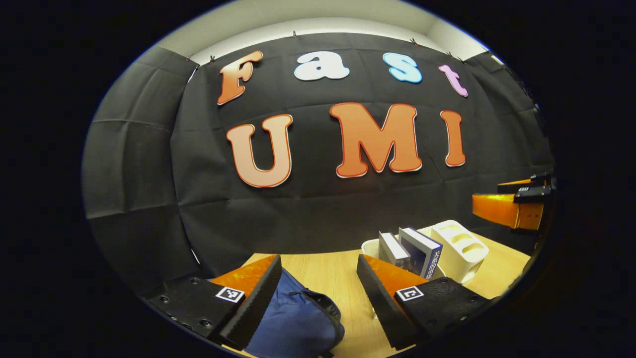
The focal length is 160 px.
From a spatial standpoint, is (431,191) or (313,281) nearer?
(313,281)

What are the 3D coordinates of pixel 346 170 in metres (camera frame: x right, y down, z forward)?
(0.114, -0.050, 0.590)

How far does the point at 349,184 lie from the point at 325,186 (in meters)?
0.09

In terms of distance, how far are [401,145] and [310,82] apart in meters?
0.48

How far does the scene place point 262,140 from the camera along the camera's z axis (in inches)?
23.91

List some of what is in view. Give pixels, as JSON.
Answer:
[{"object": "blue schoolbag", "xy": [293, 317]}]

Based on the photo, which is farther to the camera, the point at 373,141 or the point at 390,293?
the point at 373,141

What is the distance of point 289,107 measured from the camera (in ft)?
1.86

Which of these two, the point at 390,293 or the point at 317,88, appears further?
the point at 317,88

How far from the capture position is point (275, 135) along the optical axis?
591 millimetres

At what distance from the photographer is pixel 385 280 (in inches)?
3.31

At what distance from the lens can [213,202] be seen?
639 mm

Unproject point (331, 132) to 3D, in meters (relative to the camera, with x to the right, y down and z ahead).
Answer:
(0.056, -0.216, 0.576)

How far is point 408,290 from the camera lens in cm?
6.3

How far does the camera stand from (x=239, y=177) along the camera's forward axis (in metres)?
0.65

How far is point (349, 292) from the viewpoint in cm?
39.3

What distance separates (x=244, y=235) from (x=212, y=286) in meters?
0.72

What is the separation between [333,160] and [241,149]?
0.39m
